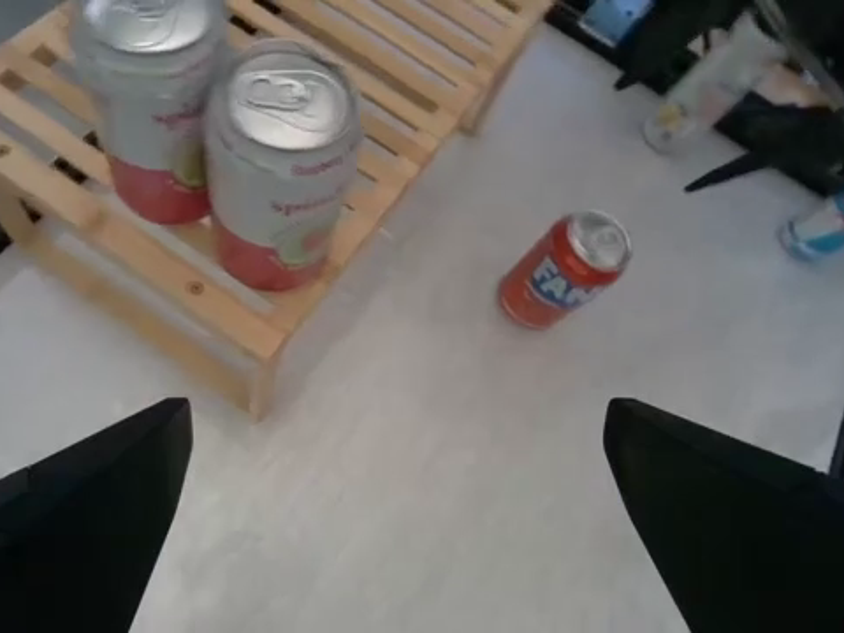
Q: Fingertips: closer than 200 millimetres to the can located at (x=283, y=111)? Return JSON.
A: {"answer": true}
